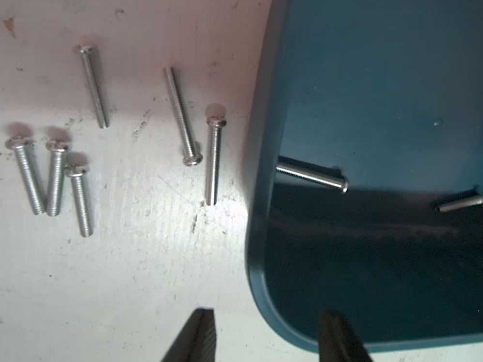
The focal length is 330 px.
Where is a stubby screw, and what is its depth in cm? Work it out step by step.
Location: (57, 146)
Endpoints: (57, 140), (57, 214)
Size in pixels = 214 - 140 = 74 px
Real size ≈ 3.3 cm
Depth = focal length * real size / size in pixels = 330 * 3.3 / 74 = 14.7 cm
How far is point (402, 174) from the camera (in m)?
0.19
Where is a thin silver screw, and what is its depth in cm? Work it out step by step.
Location: (193, 156)
Endpoints: (172, 68), (193, 165)
Size in pixels = sqrt((193 - 172)^2 + (165 - 68)^2) = 99 px
Real size ≈ 4.3 cm
Depth = focal length * real size / size in pixels = 330 * 4.3 / 99 = 14.3 cm
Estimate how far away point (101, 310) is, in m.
0.17
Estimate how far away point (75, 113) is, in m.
0.14
